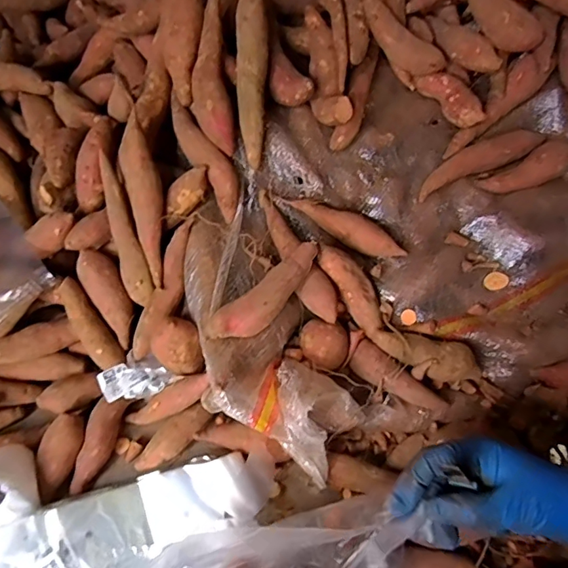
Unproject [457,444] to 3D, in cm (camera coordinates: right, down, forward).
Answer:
(12.2, 11.4, 33.8)

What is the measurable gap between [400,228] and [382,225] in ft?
0.065

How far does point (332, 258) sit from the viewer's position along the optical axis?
46.3cm

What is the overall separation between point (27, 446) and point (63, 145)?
0.303m

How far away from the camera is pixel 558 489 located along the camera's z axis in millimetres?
321

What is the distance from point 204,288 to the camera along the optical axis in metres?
0.458

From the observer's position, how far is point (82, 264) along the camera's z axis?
1.570 ft

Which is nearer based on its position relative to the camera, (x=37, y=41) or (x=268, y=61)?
(x=268, y=61)

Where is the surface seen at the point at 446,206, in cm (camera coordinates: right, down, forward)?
(17.8, -8.5, 53.0)

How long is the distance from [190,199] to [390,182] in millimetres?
216

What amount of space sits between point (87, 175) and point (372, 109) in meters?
0.316

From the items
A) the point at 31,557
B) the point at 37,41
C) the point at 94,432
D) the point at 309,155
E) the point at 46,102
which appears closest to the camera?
the point at 31,557

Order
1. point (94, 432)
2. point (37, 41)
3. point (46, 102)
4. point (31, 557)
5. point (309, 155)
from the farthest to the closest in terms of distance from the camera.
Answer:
point (37, 41) > point (46, 102) > point (309, 155) > point (94, 432) > point (31, 557)

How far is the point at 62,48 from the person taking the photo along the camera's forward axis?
617mm

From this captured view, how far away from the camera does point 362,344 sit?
18.57 inches

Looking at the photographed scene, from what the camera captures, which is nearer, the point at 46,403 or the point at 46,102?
the point at 46,403

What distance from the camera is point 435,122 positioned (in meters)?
0.559

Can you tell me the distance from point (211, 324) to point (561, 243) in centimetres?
38.5

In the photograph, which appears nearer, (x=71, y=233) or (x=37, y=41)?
(x=71, y=233)

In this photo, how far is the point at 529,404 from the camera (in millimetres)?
487

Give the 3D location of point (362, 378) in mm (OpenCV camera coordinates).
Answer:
(77, 94, 471)

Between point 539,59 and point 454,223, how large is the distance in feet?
0.606

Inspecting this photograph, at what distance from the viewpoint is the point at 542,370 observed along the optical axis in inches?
18.87
